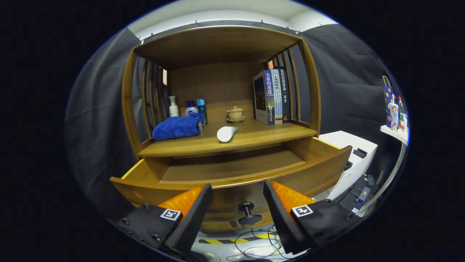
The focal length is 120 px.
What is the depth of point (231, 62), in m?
0.541
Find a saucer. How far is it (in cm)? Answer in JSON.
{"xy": [236, 120], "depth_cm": 55.0}
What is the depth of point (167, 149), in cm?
28.1
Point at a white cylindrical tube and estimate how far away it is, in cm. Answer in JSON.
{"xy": [226, 133], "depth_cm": 29.5}
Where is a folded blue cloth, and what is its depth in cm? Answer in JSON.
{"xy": [177, 127], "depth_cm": 36.2}
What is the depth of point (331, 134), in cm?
71.4
